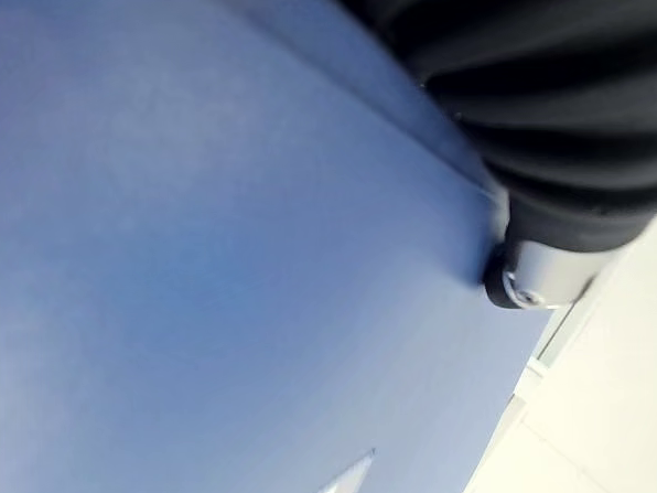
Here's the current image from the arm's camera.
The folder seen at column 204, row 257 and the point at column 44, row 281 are 0.018 m apart.
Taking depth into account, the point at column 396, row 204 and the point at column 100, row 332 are 0.055 m apart.
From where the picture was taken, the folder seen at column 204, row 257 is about 0.051 m away.
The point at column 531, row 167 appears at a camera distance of 0.059 m.
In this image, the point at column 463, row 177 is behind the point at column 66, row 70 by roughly 0.046 m.
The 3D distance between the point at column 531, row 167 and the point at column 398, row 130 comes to 0.025 m.
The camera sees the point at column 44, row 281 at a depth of 0.042 m.
